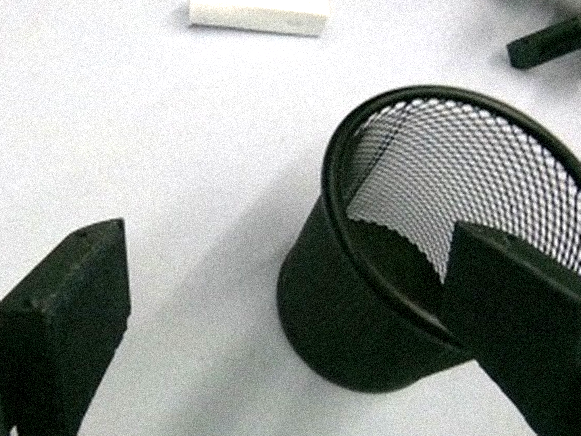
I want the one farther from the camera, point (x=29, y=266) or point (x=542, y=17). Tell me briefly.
It's point (x=542, y=17).
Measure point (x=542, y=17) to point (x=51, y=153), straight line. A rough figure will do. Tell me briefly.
roughly 37cm
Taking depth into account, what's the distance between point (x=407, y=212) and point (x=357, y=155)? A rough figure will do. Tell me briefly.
Close to 6cm.
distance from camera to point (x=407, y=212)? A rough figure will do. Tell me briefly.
22cm or so.
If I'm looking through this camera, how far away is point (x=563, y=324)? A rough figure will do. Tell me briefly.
Around 7cm.
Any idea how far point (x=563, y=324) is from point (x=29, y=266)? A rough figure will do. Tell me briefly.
My estimate is 21cm.
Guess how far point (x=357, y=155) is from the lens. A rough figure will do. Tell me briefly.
The depth is 17cm.
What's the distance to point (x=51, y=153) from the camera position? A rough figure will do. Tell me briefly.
I'd estimate 23cm.
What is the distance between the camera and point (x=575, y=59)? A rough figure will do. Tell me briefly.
Looks like 35cm.
